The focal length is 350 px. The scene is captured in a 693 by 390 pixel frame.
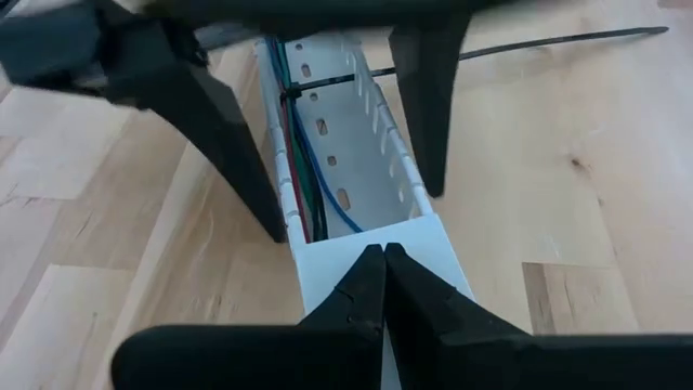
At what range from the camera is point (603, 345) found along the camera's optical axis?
3.5cm

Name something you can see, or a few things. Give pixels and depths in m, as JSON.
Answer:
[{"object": "white slotted duct", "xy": [357, 163], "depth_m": 0.141}]

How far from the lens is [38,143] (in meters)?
0.178

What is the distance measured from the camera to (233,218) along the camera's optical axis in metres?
0.154

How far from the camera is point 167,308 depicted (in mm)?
138

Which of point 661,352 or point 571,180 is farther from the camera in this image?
point 571,180

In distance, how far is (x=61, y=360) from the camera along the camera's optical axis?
0.129m

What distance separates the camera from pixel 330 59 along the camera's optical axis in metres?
0.162

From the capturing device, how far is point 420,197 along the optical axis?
120 mm

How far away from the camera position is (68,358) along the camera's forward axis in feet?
0.424

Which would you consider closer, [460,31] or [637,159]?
[460,31]

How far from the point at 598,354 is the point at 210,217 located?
0.147 meters

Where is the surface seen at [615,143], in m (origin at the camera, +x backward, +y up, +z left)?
(-0.170, 0.026, -0.131)

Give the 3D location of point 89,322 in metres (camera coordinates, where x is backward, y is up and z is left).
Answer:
(-0.135, -0.049, 0.100)

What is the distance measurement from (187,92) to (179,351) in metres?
0.099

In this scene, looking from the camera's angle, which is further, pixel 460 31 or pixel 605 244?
pixel 605 244

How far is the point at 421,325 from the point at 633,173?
154mm

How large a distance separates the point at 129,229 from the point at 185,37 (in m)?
0.088
